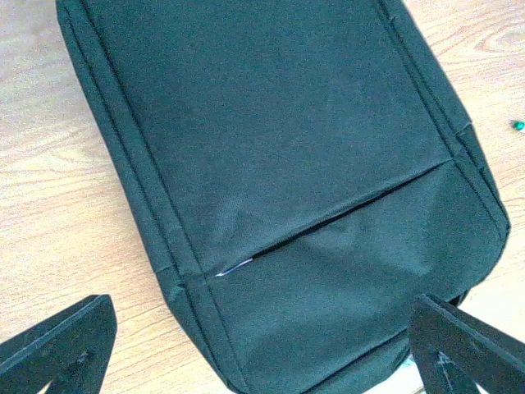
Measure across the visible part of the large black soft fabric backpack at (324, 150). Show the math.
Real size ≈ 32.1 cm
Edges: (137, 225), (458, 98)
Size in the image = sqrt((458 - 137)^2 + (225 - 98)^2) = 345 px
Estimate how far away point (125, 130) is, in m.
0.253
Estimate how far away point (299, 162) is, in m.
0.265
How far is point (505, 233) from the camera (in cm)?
28.9
